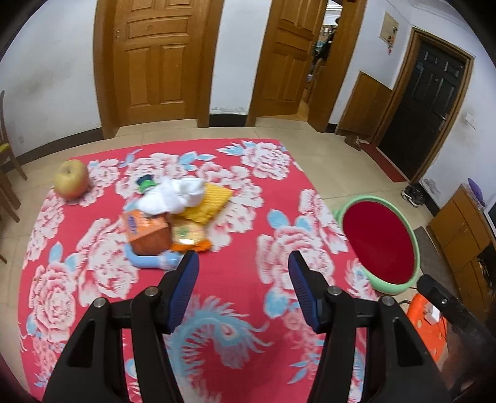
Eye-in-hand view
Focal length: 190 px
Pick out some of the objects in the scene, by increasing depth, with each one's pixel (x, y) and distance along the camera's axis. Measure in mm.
brown box: [146, 236]; 183 mm
blue plastic handle: [168, 260]; 192 mm
white cloth: [171, 196]; 195 mm
orange snack packet: [187, 235]; 218 mm
round green-rimmed container: [379, 284]; 246 mm
yellow cloth: [215, 197]; 254 mm

